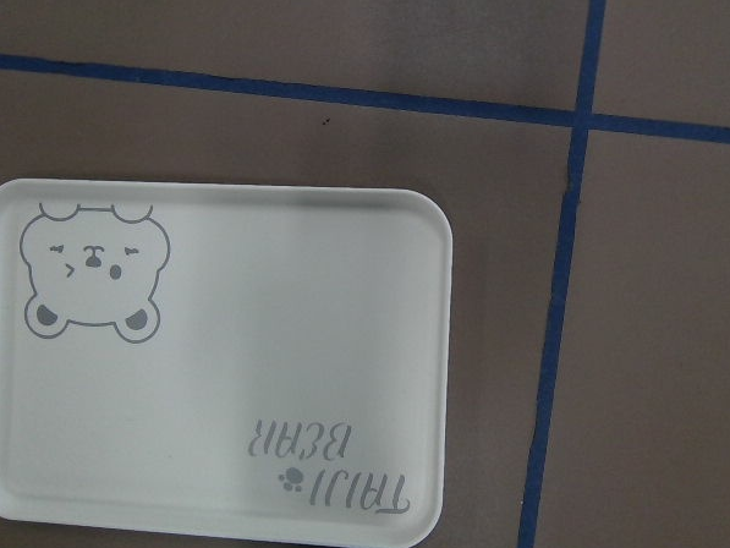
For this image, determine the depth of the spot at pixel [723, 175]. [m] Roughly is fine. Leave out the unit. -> 0.34
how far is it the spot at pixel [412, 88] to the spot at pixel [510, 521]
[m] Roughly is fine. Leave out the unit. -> 0.28
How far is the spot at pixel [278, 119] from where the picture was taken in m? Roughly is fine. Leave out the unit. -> 0.37
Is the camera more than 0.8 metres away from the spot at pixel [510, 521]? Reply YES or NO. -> NO
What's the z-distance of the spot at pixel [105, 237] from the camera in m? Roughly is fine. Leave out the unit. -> 0.37
